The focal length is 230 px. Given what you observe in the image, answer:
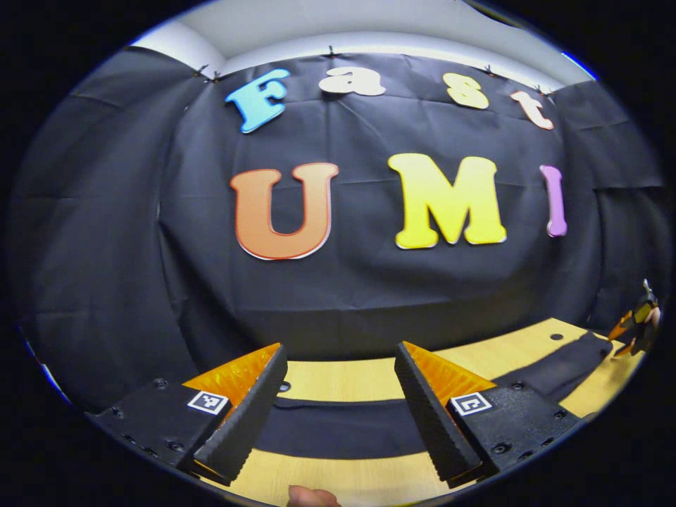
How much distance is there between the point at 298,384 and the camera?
0.421 m

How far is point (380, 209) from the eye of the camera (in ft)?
1.699

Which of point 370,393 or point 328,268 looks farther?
point 328,268

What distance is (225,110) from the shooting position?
0.558 meters

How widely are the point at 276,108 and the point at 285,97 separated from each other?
2.55 inches

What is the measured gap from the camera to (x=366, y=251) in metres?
0.516

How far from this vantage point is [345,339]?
0.525 meters

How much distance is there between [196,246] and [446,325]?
0.713 meters

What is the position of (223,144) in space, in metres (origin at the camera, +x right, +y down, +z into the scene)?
(-0.354, -0.377, 0.550)

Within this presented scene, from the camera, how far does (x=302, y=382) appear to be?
43.1cm

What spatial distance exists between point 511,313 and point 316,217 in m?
0.648

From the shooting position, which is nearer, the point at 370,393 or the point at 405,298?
the point at 370,393

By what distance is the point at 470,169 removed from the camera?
0.502 m

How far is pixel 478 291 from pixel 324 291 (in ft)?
1.310

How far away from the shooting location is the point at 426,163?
50.9 centimetres

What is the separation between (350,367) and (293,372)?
14.1cm

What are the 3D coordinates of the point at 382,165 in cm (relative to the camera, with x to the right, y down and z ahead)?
(10.8, -25.3, 51.9)

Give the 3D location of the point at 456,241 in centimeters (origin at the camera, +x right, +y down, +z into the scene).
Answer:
(29.3, -3.6, 50.4)

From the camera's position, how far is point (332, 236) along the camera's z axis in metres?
0.525

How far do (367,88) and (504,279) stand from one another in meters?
0.773

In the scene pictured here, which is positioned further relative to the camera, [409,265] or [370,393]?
[409,265]
